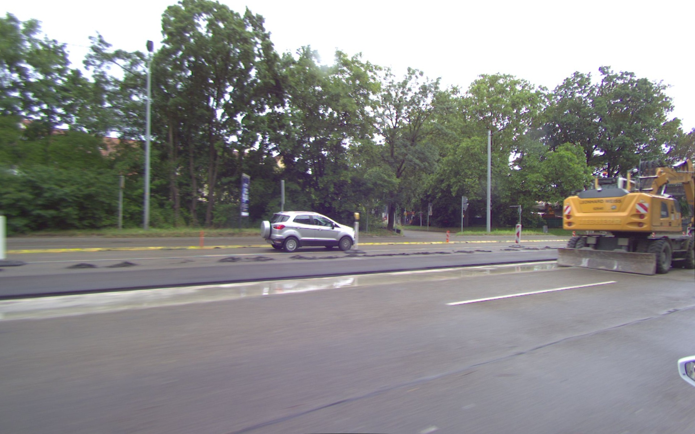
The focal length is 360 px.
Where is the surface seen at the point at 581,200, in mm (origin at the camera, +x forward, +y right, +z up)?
(12038, 7805, 637)

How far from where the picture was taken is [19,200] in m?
17.6

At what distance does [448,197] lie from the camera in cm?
5421

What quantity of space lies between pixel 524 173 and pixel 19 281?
1870 inches

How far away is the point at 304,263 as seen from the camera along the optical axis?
1079 centimetres

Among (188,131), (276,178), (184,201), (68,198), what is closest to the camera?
(68,198)

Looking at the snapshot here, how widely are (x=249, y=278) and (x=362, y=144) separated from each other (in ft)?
65.4

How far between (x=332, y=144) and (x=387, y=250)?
16.9m

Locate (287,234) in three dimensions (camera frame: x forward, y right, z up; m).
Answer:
(14.26, -2.48, -0.58)

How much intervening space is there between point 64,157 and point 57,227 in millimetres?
5347

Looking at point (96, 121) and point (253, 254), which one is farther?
point (96, 121)

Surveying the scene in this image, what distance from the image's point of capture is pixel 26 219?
59.1ft

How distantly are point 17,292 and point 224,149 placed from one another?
76.1 feet

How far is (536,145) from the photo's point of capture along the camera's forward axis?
49129mm

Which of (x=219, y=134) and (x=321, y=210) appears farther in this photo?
(x=321, y=210)

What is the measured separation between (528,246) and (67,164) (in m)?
27.1

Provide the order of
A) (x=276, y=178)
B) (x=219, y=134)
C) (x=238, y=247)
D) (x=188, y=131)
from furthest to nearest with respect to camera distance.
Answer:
1. (x=276, y=178)
2. (x=219, y=134)
3. (x=188, y=131)
4. (x=238, y=247)

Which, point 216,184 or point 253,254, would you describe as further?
point 216,184

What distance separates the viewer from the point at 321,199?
27421 mm

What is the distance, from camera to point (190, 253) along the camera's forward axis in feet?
40.8

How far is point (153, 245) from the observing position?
1416 centimetres

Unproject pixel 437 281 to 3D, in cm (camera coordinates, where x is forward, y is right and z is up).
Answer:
(825, 202, -138)

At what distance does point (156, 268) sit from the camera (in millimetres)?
9112
